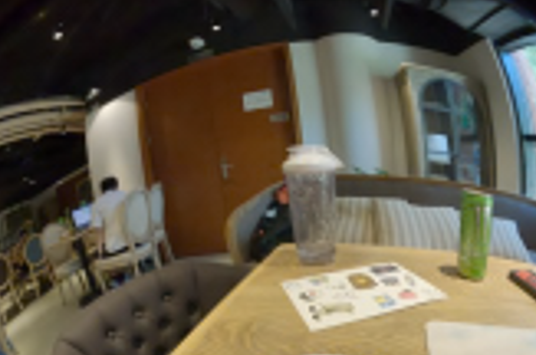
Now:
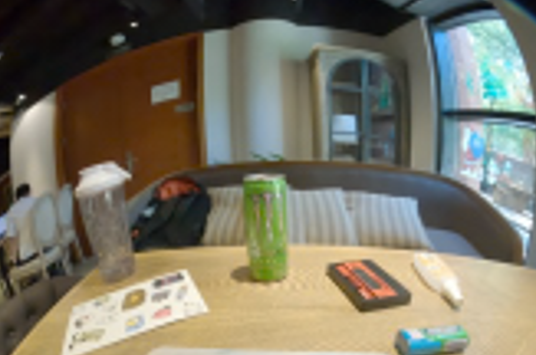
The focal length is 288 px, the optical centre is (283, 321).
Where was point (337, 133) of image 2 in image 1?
[432, 152]
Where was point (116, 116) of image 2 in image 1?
[207, 120]
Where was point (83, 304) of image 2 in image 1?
[294, 281]
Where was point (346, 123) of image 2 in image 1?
[439, 142]
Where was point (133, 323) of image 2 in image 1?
[382, 301]
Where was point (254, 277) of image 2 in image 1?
[463, 275]
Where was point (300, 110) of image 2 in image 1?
[394, 126]
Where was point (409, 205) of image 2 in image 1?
[511, 227]
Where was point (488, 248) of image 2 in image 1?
out of view
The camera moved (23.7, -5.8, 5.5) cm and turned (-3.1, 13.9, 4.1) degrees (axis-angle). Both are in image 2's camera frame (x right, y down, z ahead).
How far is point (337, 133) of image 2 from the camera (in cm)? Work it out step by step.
Same point in image 1: (432, 152)
Lens distortion: too large to triangulate
Depth by eye ≈ 203.9 cm
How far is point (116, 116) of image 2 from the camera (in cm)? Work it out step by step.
Same point in image 1: (207, 120)
Lens distortion: too large to triangulate
Depth by eye ≈ 207.4 cm
